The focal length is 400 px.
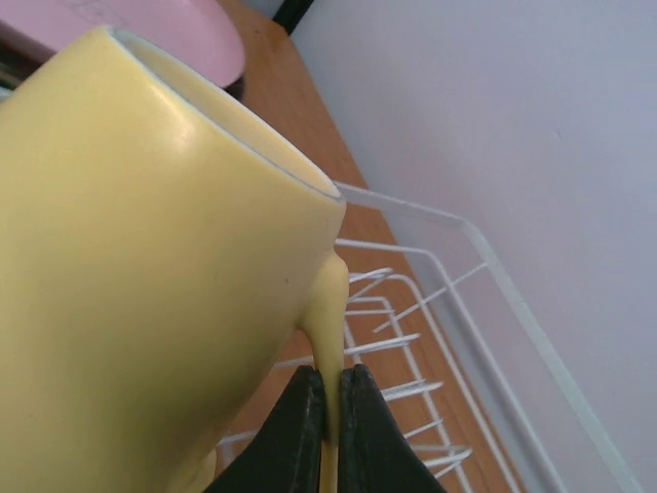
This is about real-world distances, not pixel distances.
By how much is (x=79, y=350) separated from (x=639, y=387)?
1.310ft

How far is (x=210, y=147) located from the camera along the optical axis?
6.3 centimetres

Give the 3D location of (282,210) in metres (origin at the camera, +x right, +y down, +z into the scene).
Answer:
(-0.008, -0.006, 0.072)

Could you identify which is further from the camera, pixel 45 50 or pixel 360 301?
pixel 360 301

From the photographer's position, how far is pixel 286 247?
7.5cm

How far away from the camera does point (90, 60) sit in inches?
2.53

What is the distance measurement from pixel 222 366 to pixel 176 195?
3.2 cm

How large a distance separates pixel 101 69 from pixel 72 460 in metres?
0.06

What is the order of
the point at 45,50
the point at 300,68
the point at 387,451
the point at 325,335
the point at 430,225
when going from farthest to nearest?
1. the point at 300,68
2. the point at 430,225
3. the point at 45,50
4. the point at 325,335
5. the point at 387,451

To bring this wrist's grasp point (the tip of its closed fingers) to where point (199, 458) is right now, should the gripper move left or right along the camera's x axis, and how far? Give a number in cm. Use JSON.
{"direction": "left", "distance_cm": 2.9}

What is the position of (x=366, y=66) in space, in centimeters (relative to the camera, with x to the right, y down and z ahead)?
(5.4, -25.0, 56.2)

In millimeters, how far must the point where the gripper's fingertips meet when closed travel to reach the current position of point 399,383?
254

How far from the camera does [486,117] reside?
1.410 feet

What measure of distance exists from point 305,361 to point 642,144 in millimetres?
325

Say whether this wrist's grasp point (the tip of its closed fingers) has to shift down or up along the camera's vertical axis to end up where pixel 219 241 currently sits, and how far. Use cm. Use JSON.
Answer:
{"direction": "up", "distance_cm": 3.3}

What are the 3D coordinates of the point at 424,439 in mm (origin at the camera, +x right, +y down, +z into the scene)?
(75, 151, 310)

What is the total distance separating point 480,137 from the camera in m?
0.43

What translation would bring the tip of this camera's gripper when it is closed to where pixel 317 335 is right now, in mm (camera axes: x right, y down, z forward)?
(-4, -13, -8)

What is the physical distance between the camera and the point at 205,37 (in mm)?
326

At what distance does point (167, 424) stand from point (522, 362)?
0.39 m

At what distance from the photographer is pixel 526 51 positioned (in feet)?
1.32

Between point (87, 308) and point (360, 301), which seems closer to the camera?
point (87, 308)

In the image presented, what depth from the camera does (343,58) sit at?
0.60 metres

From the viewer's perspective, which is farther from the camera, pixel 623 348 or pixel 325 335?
pixel 623 348

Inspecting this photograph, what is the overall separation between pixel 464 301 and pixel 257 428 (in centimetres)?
28.1

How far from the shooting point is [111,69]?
0.06 meters

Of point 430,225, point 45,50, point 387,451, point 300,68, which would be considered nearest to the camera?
point 387,451
